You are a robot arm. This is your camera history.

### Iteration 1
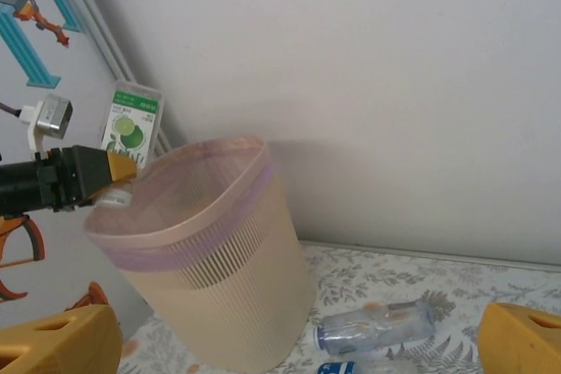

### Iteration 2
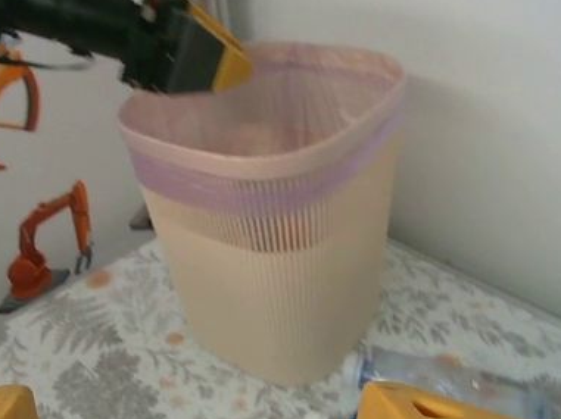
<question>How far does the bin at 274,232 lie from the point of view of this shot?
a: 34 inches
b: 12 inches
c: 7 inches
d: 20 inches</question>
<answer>d</answer>
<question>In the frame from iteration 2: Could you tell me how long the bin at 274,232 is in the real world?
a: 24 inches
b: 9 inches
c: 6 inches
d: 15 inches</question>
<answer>d</answer>
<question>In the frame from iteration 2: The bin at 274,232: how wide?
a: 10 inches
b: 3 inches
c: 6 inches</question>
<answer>a</answer>
